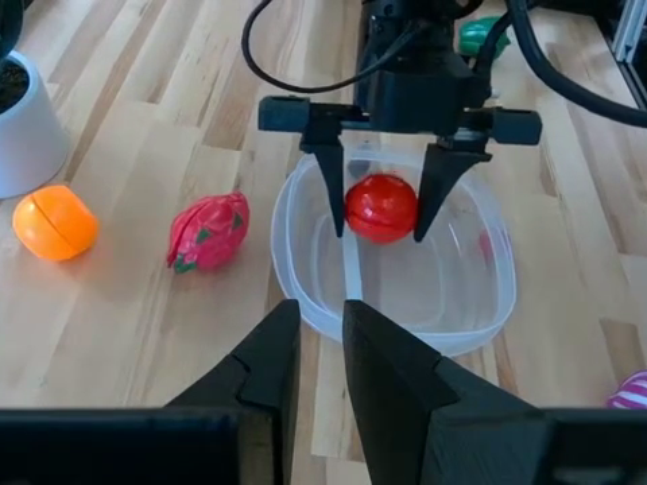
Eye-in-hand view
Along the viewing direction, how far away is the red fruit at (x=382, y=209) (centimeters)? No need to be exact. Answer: 32 cm.
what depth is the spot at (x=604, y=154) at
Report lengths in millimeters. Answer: 483 mm.
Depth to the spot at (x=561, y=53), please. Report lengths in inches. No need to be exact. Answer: 23 in.
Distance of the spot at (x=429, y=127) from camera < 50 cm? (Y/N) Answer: Y.
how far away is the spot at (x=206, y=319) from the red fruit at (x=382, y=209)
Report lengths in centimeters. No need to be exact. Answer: 15 cm.
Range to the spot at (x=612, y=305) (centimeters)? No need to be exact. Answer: 37 cm.
